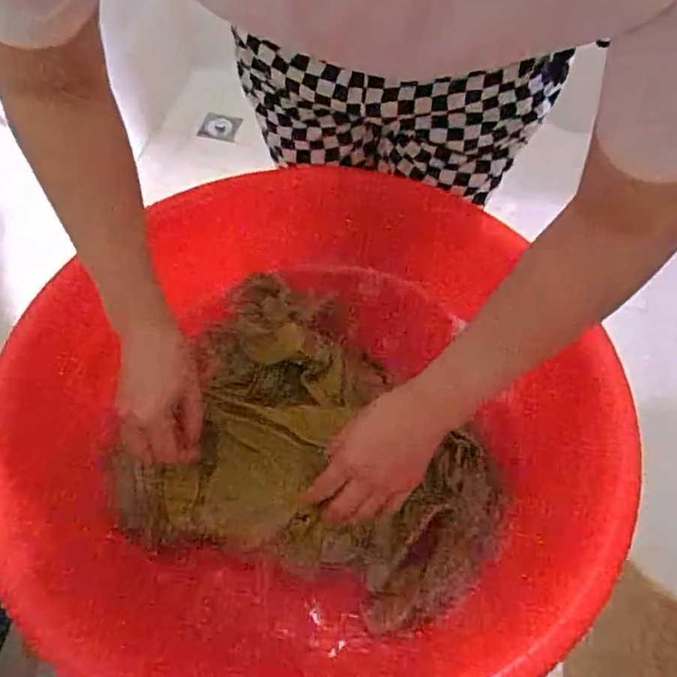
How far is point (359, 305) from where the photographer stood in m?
0.671

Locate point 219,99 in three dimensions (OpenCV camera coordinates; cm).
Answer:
(-33.5, -67.2, 162.5)

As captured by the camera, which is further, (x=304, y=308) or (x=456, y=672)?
(x=304, y=308)

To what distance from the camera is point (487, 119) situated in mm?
600

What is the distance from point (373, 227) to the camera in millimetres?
684

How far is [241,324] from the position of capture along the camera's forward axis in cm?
65.7

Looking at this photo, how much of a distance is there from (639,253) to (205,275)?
0.447 metres

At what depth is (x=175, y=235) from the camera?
2.125 feet

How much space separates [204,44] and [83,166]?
1.346m

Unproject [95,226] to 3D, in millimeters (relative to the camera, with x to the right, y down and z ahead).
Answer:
(-192, -88, 458)

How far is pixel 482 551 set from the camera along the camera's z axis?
0.509m

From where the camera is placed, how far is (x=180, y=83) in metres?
1.594

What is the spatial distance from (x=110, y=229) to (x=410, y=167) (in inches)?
13.76

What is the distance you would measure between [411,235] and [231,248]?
0.688 ft

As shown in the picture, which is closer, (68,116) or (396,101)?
(68,116)

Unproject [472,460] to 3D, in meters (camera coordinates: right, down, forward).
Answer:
(0.127, 0.116, 0.546)

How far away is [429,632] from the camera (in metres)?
0.490

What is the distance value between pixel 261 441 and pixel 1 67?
38.2cm

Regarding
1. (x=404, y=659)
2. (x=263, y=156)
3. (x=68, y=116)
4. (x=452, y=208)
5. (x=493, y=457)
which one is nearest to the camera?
(x=68, y=116)

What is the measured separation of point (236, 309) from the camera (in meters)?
0.660

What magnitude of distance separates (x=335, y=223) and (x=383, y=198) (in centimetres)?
6.3

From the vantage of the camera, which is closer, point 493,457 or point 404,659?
point 404,659

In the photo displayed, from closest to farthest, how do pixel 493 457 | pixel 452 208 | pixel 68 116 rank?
pixel 68 116 → pixel 493 457 → pixel 452 208
